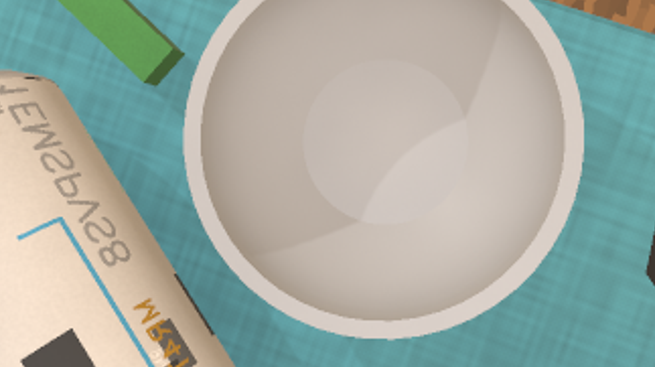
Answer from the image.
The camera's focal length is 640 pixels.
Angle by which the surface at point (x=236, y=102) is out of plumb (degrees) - 35 deg
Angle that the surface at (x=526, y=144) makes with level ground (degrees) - 49 deg
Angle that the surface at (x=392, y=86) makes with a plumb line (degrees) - 90 deg
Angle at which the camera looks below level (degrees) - 81 deg
